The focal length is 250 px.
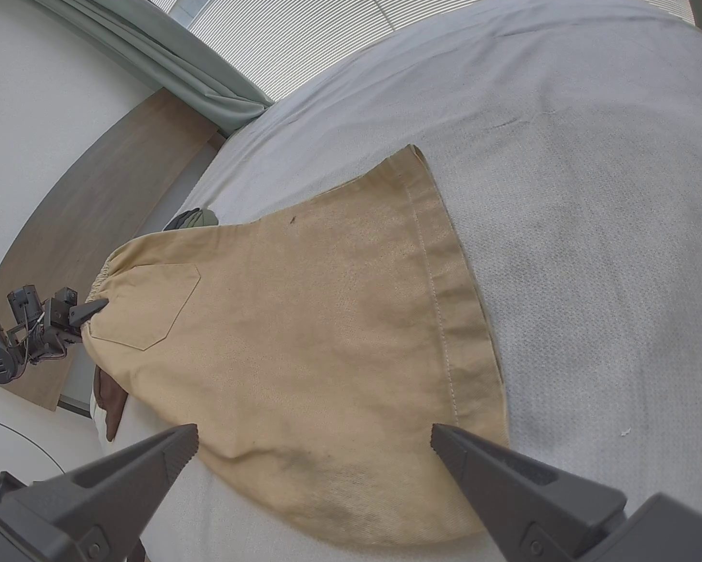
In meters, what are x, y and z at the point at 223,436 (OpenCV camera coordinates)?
(-0.085, 0.107, 0.137)

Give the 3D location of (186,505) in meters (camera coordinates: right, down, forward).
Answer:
(-0.135, 0.193, 0.134)

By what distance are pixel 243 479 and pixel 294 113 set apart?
0.768m

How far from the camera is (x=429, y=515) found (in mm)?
80

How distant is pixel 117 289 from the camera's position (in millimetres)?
247

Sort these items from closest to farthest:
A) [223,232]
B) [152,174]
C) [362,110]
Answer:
1. [223,232]
2. [362,110]
3. [152,174]

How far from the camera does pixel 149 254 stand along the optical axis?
0.277m

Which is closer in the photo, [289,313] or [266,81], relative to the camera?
[289,313]

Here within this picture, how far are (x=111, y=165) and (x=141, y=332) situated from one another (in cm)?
102.0

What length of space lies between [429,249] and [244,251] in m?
0.198

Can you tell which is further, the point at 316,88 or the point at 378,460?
the point at 316,88

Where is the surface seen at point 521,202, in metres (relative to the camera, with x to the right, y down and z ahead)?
(0.105, -0.049, 0.137)

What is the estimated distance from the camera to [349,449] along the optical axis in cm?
11.4

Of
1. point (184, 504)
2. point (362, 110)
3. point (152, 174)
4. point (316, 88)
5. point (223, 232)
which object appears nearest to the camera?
point (184, 504)

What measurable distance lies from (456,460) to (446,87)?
36.4cm

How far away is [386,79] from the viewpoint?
1.258 feet

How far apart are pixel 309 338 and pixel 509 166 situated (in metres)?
0.185

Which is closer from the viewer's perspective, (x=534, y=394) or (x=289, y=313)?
(x=534, y=394)

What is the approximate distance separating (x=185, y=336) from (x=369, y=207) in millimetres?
208

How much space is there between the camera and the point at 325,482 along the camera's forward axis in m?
0.107

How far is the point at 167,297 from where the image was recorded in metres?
0.242

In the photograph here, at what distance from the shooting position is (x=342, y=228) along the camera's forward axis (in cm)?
21.3

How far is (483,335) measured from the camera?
0.375 feet
